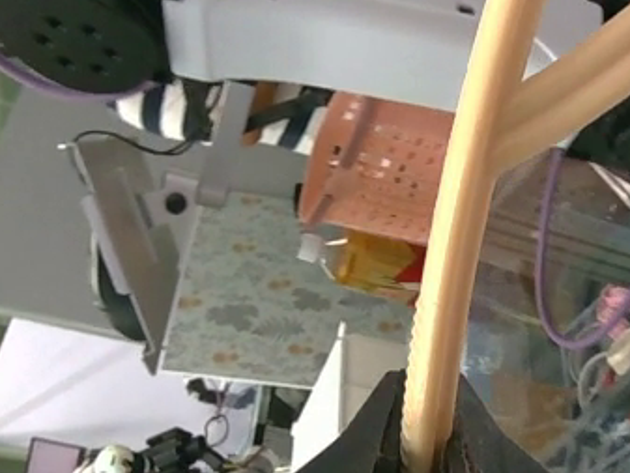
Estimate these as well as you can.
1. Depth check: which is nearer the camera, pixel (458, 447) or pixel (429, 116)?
pixel (458, 447)
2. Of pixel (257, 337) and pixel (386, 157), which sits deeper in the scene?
pixel (257, 337)
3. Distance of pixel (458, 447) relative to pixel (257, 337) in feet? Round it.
7 feet
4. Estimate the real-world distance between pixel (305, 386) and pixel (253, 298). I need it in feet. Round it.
1 foot
